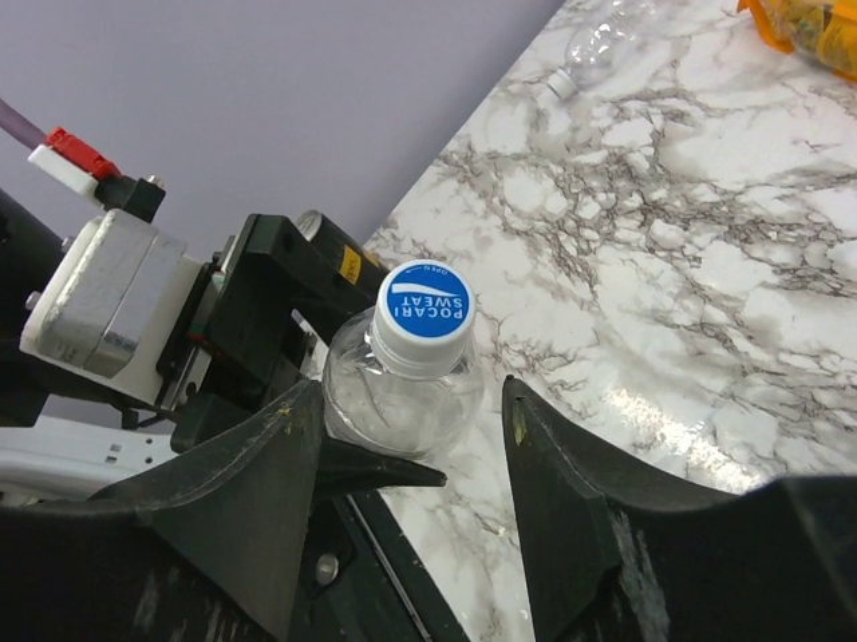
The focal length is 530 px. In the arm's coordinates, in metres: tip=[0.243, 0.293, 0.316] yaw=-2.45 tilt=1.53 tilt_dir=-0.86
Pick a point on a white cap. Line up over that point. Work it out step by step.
White cap: pixel (423, 317)
Where the gripper would land: (679, 578)
Gap right in the picture ≈ 0.009 m, after correcting for the viewing angle (in raw pixels, the point is left of the landing spot)
Gap up in the picture ≈ 0.019 m
Picture right, in the arm's axes = (cos(yaw), sin(yaw)) = (cos(-2.45), sin(-2.45)) = (-0.770, -0.638)
Picture up, in the arm's axes = (-sin(yaw), cos(yaw)) = (0.638, -0.770)
Move = gap right × picture right + gap up × picture up = 0.009 × (-0.770, -0.638) + 0.019 × (0.638, -0.770) = (0.005, -0.020) m
Goal = tip + move = (0.243, 0.293) + (0.005, -0.020) = (0.248, 0.273) m
Length of the move = √(0.005² + (-0.020)²) = 0.021 m
Lined up to begin with (within 0.02 m)? 0.021 ≥ 0.02, so no
